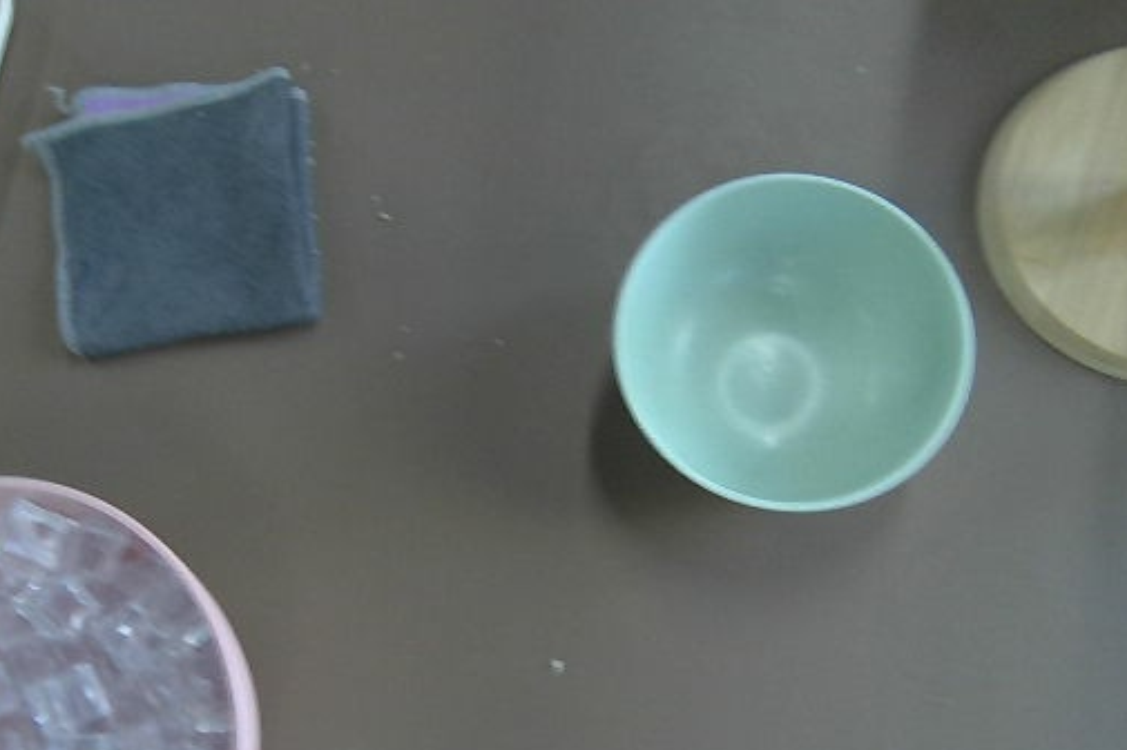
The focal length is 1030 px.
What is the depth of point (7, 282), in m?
0.501
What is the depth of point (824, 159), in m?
0.456
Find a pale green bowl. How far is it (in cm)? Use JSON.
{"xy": [793, 338], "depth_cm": 43.0}
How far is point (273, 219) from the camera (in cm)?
47.6
